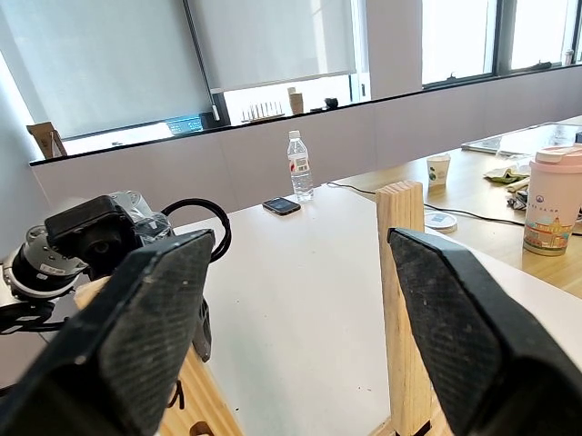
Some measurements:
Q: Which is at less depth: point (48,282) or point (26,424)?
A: Point (26,424)
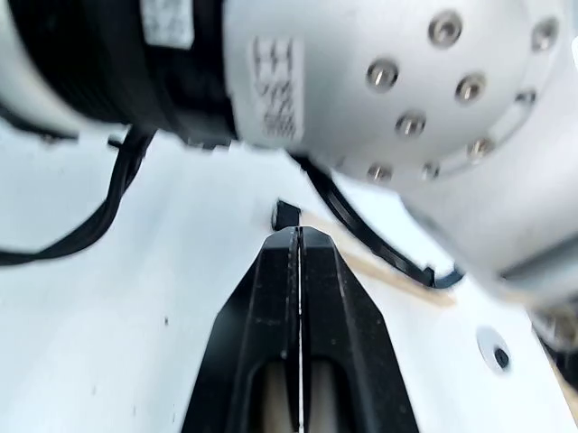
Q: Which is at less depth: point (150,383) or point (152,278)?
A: Point (150,383)
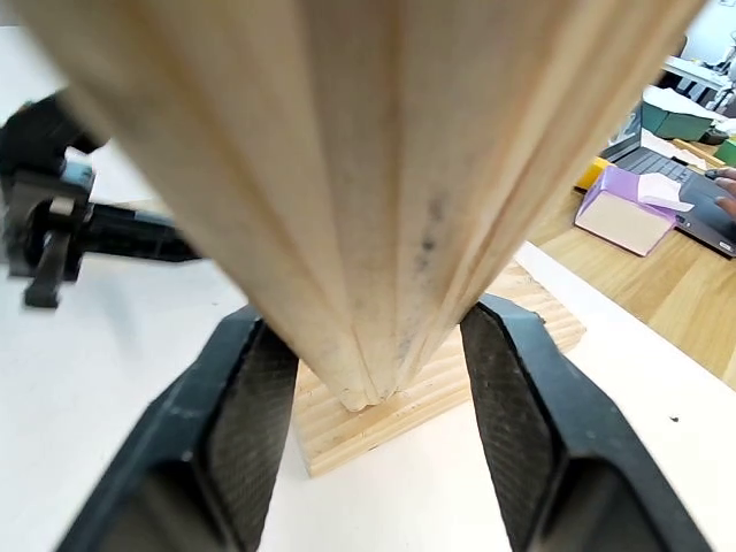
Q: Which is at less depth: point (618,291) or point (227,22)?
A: Point (227,22)
